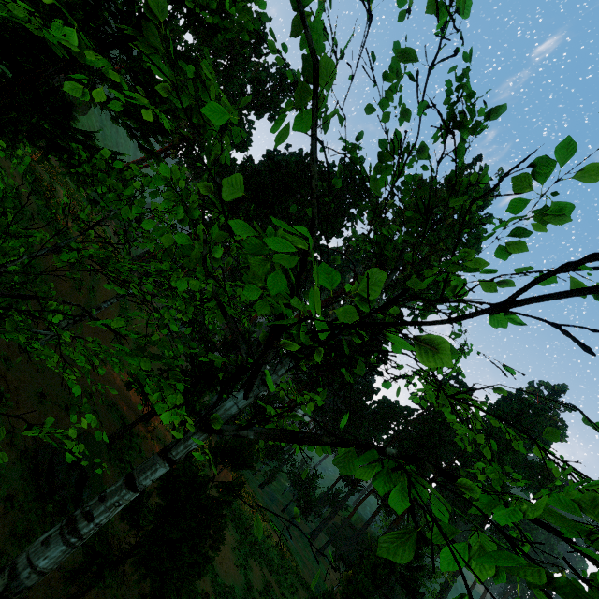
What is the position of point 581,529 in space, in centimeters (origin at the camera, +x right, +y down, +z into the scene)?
(316, 257, 335)

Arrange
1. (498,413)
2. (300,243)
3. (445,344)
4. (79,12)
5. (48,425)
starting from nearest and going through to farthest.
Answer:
(445,344) < (300,243) < (48,425) < (79,12) < (498,413)

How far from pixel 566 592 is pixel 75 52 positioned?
694cm

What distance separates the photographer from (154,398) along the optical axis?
318cm

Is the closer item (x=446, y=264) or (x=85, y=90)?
(x=85, y=90)

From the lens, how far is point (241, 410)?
16.0 feet

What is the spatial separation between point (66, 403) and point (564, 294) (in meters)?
17.4

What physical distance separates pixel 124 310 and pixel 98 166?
22593 millimetres

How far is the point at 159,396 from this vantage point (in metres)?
3.25

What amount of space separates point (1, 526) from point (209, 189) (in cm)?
1044

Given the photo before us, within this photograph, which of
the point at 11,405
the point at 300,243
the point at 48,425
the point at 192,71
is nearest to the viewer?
the point at 300,243

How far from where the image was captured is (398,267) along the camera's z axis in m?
6.26

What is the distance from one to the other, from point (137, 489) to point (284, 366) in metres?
2.74

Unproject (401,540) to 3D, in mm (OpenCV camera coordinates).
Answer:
(637, 1497, 1860)

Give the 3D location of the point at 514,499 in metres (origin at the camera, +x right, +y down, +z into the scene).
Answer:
(2.36, 2.19, 3.29)

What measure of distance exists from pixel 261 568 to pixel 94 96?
2906 centimetres

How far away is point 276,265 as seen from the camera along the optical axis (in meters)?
4.10

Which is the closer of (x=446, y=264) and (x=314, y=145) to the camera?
(x=314, y=145)

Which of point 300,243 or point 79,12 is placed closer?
point 300,243

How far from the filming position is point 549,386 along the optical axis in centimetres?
6172

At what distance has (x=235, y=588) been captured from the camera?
16969mm

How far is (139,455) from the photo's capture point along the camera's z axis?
16812 mm

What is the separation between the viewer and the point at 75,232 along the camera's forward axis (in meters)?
20.9
